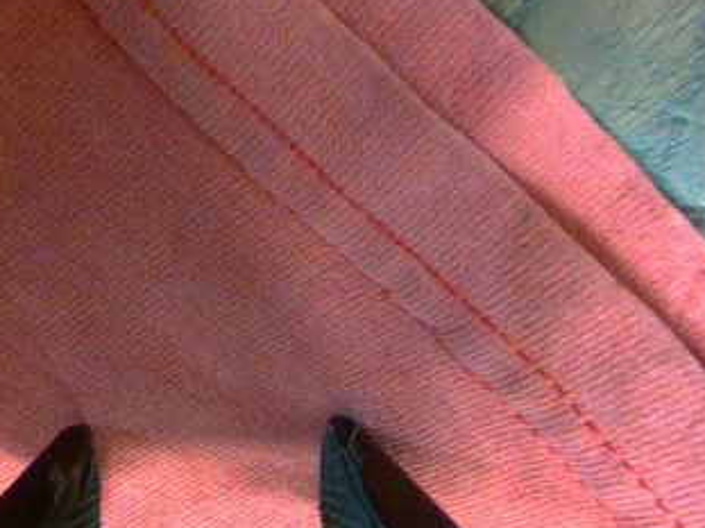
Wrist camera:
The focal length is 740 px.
**Question:** The surface at column 397, row 415 — depth? Roughly is fine.
**Answer:** 9 centimeters.

**Question:** Camera-to-surface at column 146, row 87 range? Roughly is fine.
**Answer:** 8 centimeters.

**Question:** Report the depth value at the surface at column 250, row 456. Roughly is fine.
**Answer:** 9 centimeters.

**Question:** Can you tell how far the surface at column 173, row 139 is from the camera? Roughly is fine.
**Answer:** 8 centimeters.

